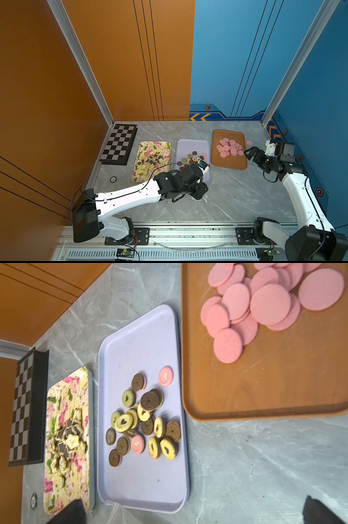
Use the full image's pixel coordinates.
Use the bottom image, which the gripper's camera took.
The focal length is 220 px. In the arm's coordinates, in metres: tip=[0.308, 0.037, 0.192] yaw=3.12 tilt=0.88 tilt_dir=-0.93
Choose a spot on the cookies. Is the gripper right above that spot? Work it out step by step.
Cookies: pixel (149, 401)
Spot straight below the gripper: (297, 463)
Error right in the picture ≈ -0.212 m
Error up in the picture ≈ 0.074 m
Picture right, in the arm's axes = (cos(yaw), sin(yaw)) = (cos(3.12), sin(3.12)) = (-1.000, 0.022)
Picture up, in the arm's axes = (-sin(yaw), cos(yaw)) = (-0.022, -1.000)
Move = error right × picture right + error up × picture up = -0.212 × (-1.000, 0.022) + 0.074 × (-0.022, -1.000) = (0.210, -0.079) m
Goal = tip + move = (0.308, 0.037) + (0.210, -0.079) = (0.518, -0.042) m
Length of the move = √(0.210² + (-0.079)²) = 0.224 m
Lined up (within 0.02 m)? 0.224 ≥ 0.02, so no
